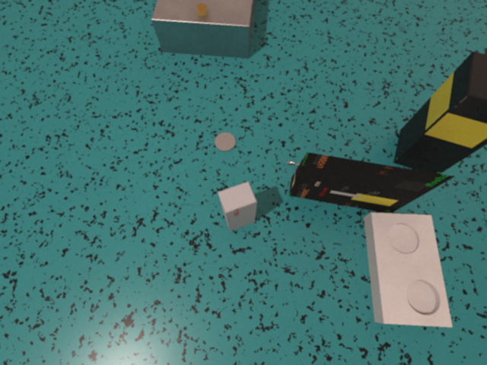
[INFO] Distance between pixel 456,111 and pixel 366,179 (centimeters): 8.2 centimetres
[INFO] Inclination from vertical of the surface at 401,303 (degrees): 90°
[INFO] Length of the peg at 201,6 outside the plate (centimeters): 0.7 centimetres
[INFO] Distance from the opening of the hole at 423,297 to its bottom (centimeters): 0.6 centimetres
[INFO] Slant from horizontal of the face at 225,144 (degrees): 0°
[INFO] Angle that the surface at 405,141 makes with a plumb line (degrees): 0°
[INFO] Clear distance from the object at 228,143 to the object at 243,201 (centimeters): 6.4 centimetres
